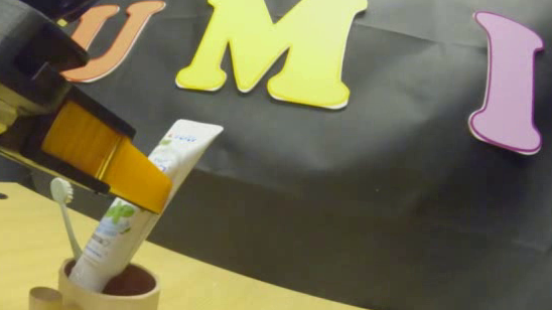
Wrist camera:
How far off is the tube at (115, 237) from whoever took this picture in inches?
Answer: roughly 8 inches
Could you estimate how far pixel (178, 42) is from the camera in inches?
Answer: roughly 26 inches
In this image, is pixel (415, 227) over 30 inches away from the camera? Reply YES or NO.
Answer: NO
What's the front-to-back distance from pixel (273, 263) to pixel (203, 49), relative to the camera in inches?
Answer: roughly 4 inches
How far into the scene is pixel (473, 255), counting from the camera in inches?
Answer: roughly 18 inches
